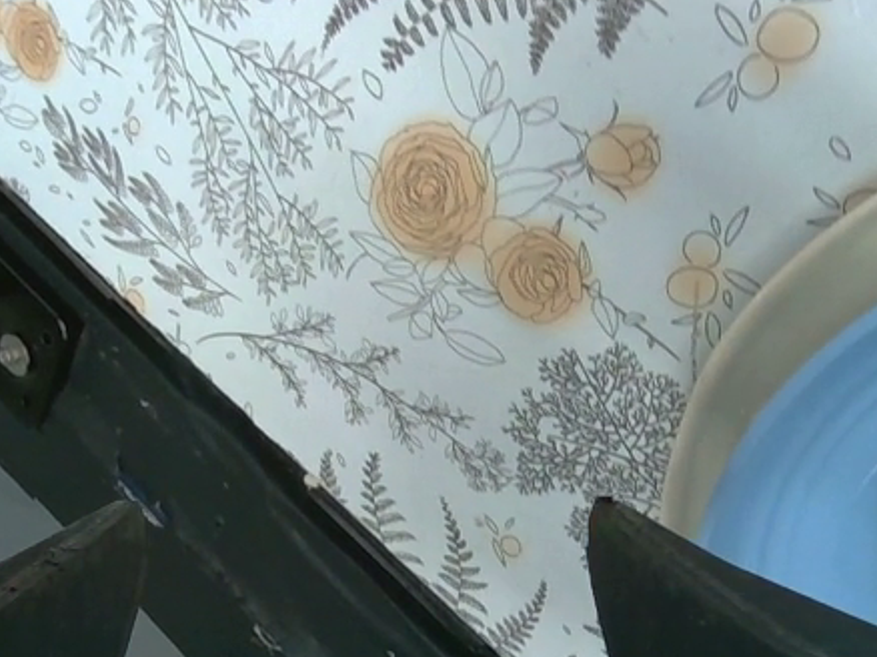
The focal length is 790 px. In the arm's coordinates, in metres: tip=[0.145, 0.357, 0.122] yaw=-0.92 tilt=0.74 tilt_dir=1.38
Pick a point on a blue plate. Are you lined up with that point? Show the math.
Blue plate: pixel (815, 501)
Spot straight below the gripper: (554, 381)
Gap right in the image ≈ 0.073 m
Gap up in the image ≈ -0.014 m
Image right, in the arm's axes = (cos(yaw), sin(yaw)) = (cos(-0.92), sin(-0.92)) = (0.606, -0.796)
Image up, in the arm's axes = (-sin(yaw), cos(yaw)) = (0.796, 0.606)
Move = gap right * image right + gap up * image up = 0.073 * (0.606, -0.796) + (-0.014) * (0.796, 0.606) = (0.033, -0.067) m
New position = tip + move = (0.145, 0.357) + (0.033, -0.067) = (0.178, 0.290) m
Distance to move = sqrt(0.033^2 + (-0.067)^2) = 0.075 m
Lined up (within 0.02 m)? 0.075 >= 0.02, so no
